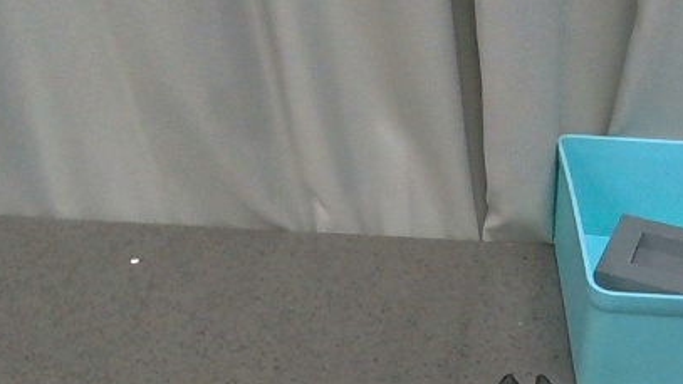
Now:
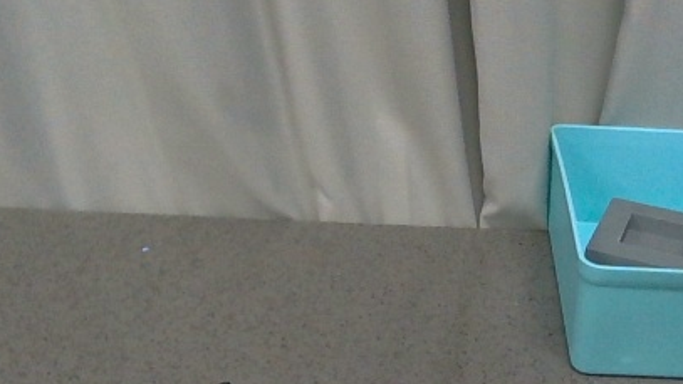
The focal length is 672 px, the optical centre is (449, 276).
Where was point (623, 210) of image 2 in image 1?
[634, 228]
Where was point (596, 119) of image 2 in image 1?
[605, 130]
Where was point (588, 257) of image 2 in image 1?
[597, 281]
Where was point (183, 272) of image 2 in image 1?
[173, 286]
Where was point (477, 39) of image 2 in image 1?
[482, 46]
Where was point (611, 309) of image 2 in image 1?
[621, 336]
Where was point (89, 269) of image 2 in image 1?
[76, 281]
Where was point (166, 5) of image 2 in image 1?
[157, 8]
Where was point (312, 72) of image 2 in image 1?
[310, 79]
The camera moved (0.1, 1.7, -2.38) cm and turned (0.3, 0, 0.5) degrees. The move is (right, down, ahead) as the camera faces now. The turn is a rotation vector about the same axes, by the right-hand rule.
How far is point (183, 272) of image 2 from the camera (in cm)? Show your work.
Same point in image 1: (173, 286)
Lens distortion: small
With the camera's turn undone = (173, 286) rotated by (-0.3, 0, -0.5) degrees = (173, 292)
Shift in y = 292 - 272 = 20 px
Pixels from centre = 292 - 276 = 16 px
Depth = (focal length × move down - pixels from centre × move ahead) / shift = (672 × 1.7 - 16 × (-2.38)) / 20 = (1142.4 - (-38.08)) / 20 = 1180.48 / 20 = 59.0 cm
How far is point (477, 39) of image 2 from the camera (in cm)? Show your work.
Same point in image 1: (482, 46)
Lens distortion: small
With the camera's turn undone = (482, 46) rotated by (-0.3, 0, -0.5) degrees = (480, 50)
Shift in y = 50 - 39 = 11 px
Pixels from centre = 50 - 276 = -226 px
Depth = (focal length × move down - pixels from centre × move ahead) / shift = (672 × 1.7 - (-226) × (-2.38)) / 11 = (1142.4 - 537.88) / 11 = 604.52 / 11 = 55.0 cm
